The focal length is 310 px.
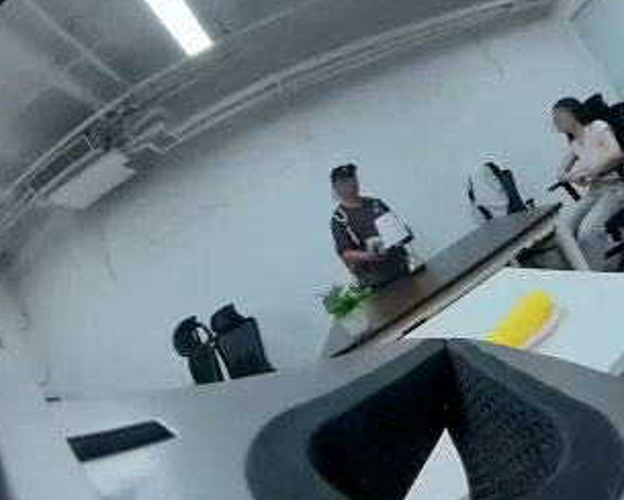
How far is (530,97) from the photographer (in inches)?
109.78

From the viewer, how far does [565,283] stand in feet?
1.635

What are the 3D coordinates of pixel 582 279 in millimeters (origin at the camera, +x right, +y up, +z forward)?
(514, -87, 461)

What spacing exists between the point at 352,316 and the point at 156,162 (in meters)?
3.362

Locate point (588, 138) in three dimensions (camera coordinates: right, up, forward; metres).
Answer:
(1.563, 0.617, 1.227)

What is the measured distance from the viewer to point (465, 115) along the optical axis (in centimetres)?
298.3

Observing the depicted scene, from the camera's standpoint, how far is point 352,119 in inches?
127.90

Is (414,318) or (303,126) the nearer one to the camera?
(414,318)

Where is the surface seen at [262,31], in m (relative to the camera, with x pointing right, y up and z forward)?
(-0.698, 2.259, 3.019)

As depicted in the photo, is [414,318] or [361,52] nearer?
[414,318]

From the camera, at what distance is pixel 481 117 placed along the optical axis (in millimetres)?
2938

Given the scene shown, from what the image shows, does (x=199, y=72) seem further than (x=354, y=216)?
Yes

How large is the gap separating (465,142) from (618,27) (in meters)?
2.509

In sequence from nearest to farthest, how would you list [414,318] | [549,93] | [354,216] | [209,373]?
1. [414,318]
2. [209,373]
3. [354,216]
4. [549,93]

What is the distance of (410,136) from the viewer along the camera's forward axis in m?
3.117

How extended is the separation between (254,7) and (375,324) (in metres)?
3.439

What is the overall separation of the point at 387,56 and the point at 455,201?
195.0cm

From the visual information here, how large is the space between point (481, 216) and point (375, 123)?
5.144 feet

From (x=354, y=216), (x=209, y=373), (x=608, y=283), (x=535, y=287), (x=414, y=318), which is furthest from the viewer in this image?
(x=354, y=216)

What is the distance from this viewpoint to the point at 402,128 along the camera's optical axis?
3137 mm

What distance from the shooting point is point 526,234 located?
1.081m

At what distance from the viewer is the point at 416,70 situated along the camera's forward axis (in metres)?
3.117

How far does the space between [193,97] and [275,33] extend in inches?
45.50
